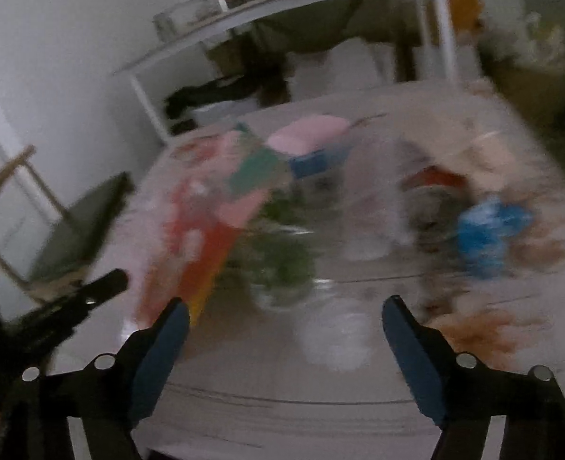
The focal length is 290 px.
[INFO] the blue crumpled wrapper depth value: 17 cm
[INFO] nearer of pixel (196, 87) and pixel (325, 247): pixel (325, 247)
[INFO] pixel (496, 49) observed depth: 95 cm
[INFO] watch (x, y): no watch in this image
